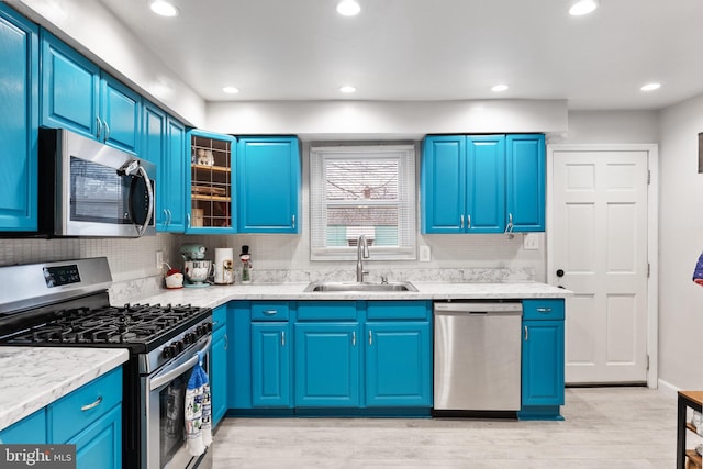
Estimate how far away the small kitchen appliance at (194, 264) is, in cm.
333.2
